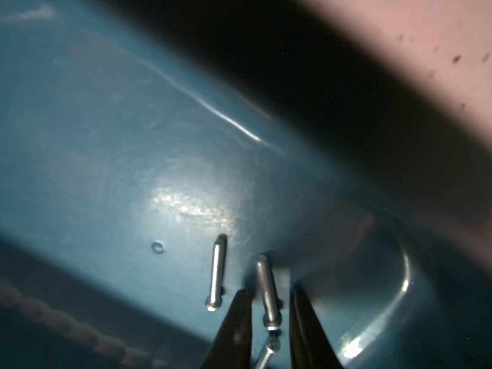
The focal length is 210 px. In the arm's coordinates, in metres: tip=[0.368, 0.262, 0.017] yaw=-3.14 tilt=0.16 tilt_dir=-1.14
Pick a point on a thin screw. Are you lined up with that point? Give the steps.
Thin screw: at (273, 318)
Spot straight below the gripper: (278, 301)
Offset right in the picture ≈ -0.003 m
Offset up in the picture ≈ -0.009 m
Picture right, in the arm's axes = (cos(yaw), sin(yaw)) = (cos(-3.14), sin(-3.14)) = (-1.000, -0.002)
Picture up, in the arm's axes = (-sin(yaw), cos(yaw)) = (0.002, -1.000)
Move = offset right · picture right + offset up · picture up = -0.003 · (-1.000, -0.002) + (-0.009) · (0.002, -1.000) = (0.003, 0.009) m
New position = tip + move = (0.368, 0.262) + (0.003, 0.009) = (0.371, 0.271) m
Distance to move = √(0.003² + 0.009²) = 0.009 m
Lined up (within 0.02 m)? 0.009 < 0.02, so yes
